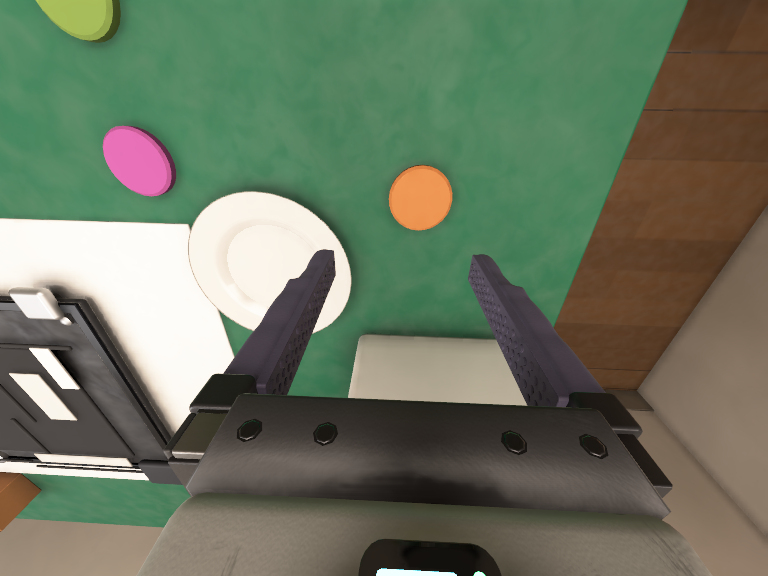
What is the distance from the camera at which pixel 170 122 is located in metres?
0.294

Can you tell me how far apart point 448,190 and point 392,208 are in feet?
0.213

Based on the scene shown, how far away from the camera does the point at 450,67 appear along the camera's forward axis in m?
0.261

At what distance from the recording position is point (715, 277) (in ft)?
3.769

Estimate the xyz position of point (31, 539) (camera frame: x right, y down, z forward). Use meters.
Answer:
(-1.185, 0.846, 0.932)

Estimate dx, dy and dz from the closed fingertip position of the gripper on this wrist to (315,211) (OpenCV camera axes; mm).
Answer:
(-94, -79, 168)

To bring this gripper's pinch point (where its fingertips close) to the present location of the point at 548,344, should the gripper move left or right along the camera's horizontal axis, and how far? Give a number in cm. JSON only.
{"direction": "right", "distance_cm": 4.4}

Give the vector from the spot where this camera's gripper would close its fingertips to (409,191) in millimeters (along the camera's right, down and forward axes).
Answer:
(17, -94, 141)

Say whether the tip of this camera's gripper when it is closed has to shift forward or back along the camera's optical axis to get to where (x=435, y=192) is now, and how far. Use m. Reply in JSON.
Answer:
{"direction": "forward", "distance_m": 0.141}

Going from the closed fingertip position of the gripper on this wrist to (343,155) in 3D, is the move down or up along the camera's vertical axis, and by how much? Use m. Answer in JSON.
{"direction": "up", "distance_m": 0.131}

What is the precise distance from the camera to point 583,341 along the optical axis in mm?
1346

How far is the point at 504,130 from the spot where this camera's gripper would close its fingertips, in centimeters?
22.0

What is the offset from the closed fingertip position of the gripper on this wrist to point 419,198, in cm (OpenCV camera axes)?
(2.9, -8.7, 14.5)

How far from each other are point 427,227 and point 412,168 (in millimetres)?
68

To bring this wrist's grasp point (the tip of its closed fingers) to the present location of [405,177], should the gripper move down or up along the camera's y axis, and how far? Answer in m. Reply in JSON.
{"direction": "up", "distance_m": 0.106}

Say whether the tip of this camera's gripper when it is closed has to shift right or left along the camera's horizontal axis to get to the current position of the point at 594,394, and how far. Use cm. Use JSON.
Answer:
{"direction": "right", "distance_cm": 4.6}

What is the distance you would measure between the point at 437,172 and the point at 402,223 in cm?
6.7

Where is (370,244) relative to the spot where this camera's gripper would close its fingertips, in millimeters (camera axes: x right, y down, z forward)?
(-28, -42, 187)

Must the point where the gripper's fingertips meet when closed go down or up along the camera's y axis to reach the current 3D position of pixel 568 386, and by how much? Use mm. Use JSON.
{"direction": "down", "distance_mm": 42}

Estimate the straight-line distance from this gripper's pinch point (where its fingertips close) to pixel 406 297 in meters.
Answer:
0.227
